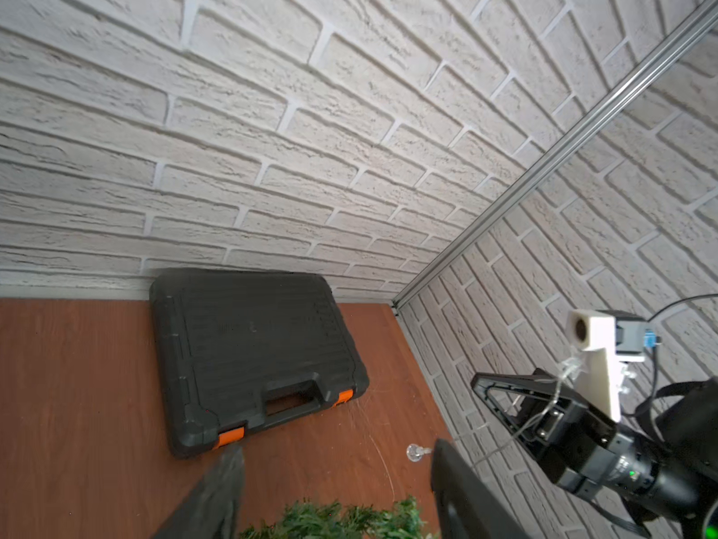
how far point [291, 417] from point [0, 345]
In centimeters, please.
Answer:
41.7
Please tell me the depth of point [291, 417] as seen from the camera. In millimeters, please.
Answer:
503
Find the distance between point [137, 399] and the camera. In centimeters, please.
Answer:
43.0
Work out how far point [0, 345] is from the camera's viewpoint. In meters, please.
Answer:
0.378
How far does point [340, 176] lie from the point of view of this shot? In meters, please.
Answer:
0.534
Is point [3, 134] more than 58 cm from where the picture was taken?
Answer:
no
